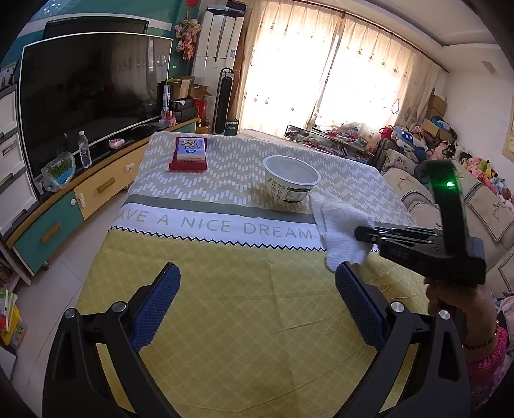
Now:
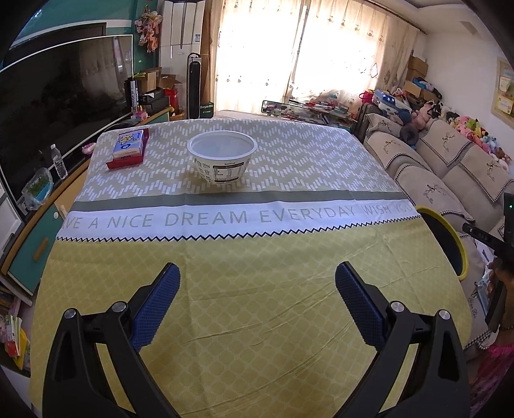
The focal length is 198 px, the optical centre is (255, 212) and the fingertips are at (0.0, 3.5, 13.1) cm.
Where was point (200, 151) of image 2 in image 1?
[277, 172]
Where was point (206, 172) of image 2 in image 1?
[279, 191]
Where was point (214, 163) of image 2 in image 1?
[289, 186]
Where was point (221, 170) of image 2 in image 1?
[293, 193]
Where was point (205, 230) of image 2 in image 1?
[280, 241]
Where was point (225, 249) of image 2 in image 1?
[299, 258]
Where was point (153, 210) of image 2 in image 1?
[229, 217]
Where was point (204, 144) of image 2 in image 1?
[278, 166]
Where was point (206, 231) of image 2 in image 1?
[281, 242]
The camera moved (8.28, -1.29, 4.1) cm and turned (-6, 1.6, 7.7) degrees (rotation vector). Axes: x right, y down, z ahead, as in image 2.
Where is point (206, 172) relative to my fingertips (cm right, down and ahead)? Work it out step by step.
Match in image 1: (279, 191)
Lens distortion: small
With the camera's turn undone = (279, 191) rotated by (6, -1.6, -7.7) degrees = (269, 167)
Parallax in x = 269 - 206 = 63 px
Pixels from centre = 269 - 255 = 14 px
Depth = (focal length * move right - pixels from centre * move ahead) / parallax = (198 * 8.28 - 14 * 4.1) / 63 = (1639.44 - 57.4) / 63 = 1582.04 / 63 = 25.1 cm
Right of the camera: about -6.3 cm
Down from the camera: about -5.2 cm
Offset = (right, down, depth) - fingertips = (-6.3, -5.2, 25.1) - (0.0, 3.5, 13.1) = (-6.3, -8.7, 12.0) cm
Between the fingers? no
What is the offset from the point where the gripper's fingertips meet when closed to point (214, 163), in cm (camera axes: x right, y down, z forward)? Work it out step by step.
Match in image 1: (289, 186)
Lens distortion: small
With the camera's turn undone = (289, 186) rotated by (6, -1.6, -7.7) degrees = (279, 161)
Parallax in x = 279 - 214 = 65 px
Pixels from centre = 279 - 255 = 24 px
Depth = (focal length * move right - pixels from centre * move ahead) / parallax = (198 * 8.28 - 24 * 4.1) / 65 = (1639.44 - 98.4) / 65 = 1541.04 / 65 = 23.7 cm
Right of the camera: about -5.0 cm
Down from the camera: about -6.0 cm
Offset = (right, down, depth) - fingertips = (-5.0, -6.0, 23.7) - (0.0, 3.5, 13.1) = (-5.0, -9.5, 10.6) cm
Between the fingers? no
